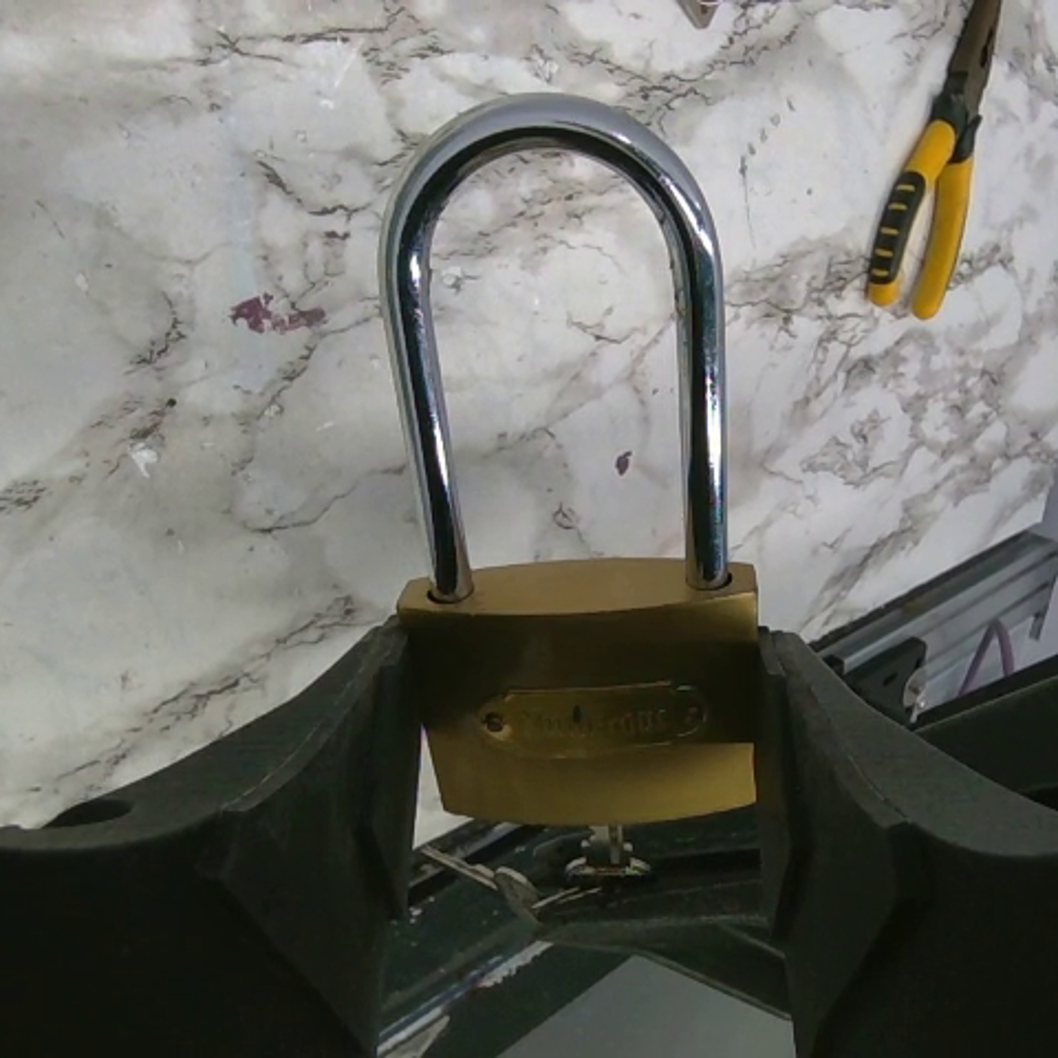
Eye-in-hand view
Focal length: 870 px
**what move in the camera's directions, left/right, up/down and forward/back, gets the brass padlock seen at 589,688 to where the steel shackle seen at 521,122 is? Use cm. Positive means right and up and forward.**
(-0.7, 7.7, -2.9)

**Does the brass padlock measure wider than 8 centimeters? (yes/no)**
No

